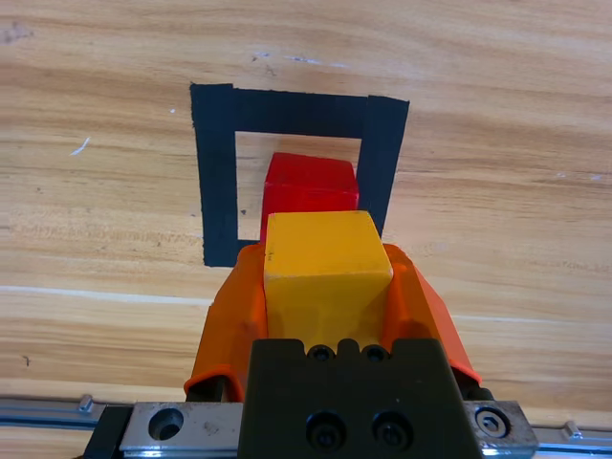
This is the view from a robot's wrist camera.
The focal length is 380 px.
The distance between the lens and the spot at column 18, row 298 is 24.2 centimeters.
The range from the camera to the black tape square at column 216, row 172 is 19.5 centimeters.
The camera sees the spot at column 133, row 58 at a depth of 16.7 centimeters.
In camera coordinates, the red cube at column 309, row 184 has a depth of 15.5 centimeters.
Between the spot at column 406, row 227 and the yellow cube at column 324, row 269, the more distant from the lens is the spot at column 406, row 227.
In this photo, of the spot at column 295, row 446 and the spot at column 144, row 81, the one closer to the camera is the spot at column 295, row 446.
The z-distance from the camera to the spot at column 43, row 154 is 19.1 centimeters.
